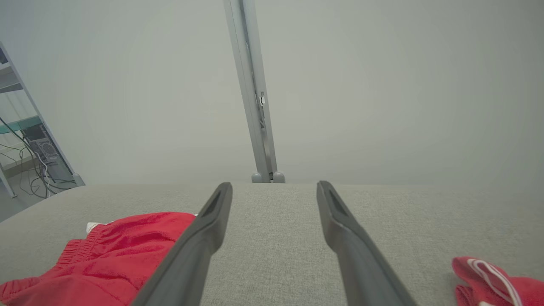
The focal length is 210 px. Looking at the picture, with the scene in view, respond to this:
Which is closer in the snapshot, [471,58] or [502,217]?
[502,217]

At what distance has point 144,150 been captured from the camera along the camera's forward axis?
81.8 cm

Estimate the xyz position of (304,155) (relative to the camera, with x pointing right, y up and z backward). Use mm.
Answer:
(107, 45, -656)

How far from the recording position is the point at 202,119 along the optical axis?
2.254ft

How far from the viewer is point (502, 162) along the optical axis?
0.506 m

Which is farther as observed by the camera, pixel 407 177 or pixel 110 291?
pixel 407 177

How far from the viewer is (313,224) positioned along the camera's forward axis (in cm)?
28.5

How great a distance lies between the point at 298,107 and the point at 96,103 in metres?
0.766

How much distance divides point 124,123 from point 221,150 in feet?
1.318

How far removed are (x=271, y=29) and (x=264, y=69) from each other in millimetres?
95

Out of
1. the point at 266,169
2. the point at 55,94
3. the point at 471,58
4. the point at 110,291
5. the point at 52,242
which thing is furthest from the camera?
the point at 55,94

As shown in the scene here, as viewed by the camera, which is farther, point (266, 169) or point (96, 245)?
point (266, 169)

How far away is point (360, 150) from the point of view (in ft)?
1.965

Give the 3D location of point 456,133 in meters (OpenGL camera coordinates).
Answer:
(0.469, 0.091, -0.511)

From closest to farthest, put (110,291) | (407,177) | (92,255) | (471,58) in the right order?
(110,291), (92,255), (471,58), (407,177)

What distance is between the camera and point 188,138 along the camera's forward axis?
2.412 ft

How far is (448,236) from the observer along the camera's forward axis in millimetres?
239

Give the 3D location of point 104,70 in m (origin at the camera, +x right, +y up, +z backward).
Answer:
(-0.572, 0.341, -0.702)

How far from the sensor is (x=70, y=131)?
2.904ft

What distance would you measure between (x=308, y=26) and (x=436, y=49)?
0.966ft

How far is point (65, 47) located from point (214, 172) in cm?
68.5

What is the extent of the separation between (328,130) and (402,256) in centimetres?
43.1

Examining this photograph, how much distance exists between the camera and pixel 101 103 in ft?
2.529
